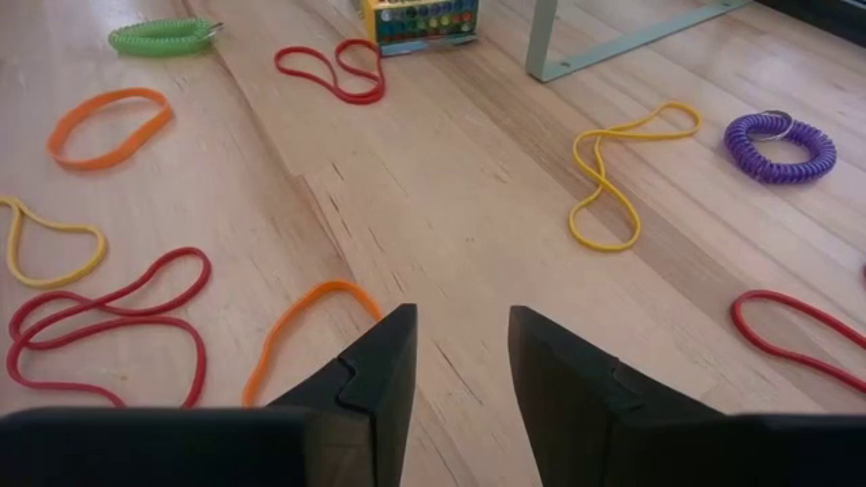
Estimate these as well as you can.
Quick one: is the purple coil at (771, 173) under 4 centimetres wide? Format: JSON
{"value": false}
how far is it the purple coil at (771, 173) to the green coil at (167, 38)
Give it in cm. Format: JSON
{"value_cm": 37.4}
